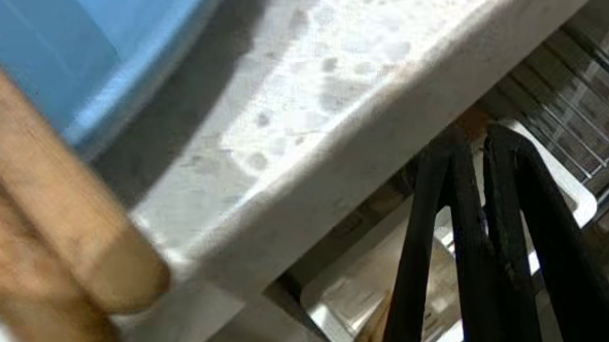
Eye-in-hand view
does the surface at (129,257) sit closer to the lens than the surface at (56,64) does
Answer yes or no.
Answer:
yes
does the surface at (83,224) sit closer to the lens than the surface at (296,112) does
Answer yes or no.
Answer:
yes
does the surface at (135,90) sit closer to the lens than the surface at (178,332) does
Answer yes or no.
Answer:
yes
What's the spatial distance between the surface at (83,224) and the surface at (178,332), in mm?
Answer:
60 millimetres
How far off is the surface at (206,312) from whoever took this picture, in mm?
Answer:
147 millimetres
